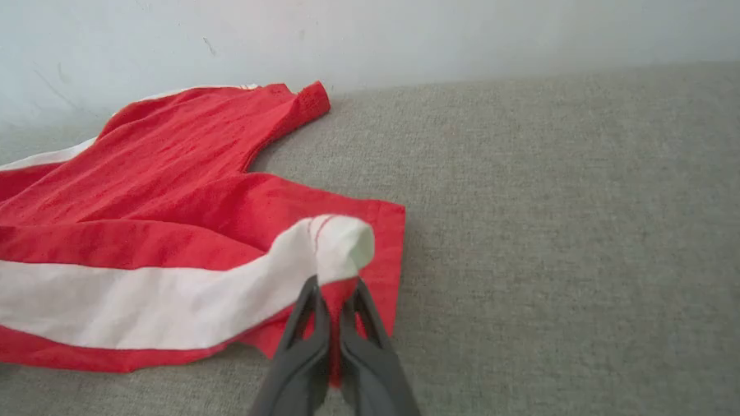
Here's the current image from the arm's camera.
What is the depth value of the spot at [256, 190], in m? 0.205 meters
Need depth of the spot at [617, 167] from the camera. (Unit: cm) 21.3 centimeters
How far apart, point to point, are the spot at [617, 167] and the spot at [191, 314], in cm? 21.5 centimeters
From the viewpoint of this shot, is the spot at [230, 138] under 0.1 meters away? no
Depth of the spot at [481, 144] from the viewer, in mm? 243 millimeters
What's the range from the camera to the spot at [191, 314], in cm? 16.8 centimeters
